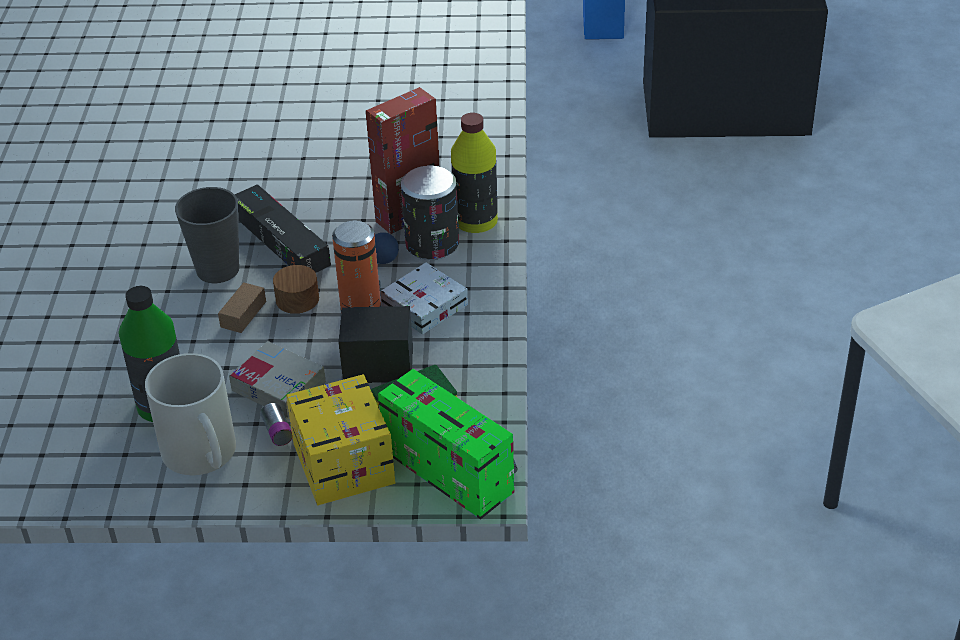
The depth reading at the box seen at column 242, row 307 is 2.05m.
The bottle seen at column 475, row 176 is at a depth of 2.13m.
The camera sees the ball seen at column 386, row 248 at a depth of 2.12m.
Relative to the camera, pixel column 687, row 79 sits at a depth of 3.82m.
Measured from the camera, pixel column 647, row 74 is 3.96m away.
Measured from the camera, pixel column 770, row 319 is 3.41m away.
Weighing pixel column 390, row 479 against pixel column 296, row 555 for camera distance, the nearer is pixel column 390, row 479.
